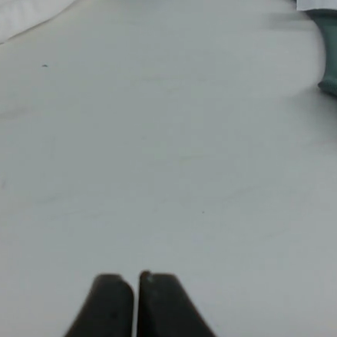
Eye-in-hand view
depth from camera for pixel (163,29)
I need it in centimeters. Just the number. 44.1
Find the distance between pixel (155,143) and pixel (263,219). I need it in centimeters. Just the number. 7.3
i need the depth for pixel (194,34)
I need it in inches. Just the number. 17.2
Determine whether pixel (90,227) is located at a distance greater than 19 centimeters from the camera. yes
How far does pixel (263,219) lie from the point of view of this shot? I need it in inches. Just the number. 12.5
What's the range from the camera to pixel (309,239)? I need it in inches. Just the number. 12.2
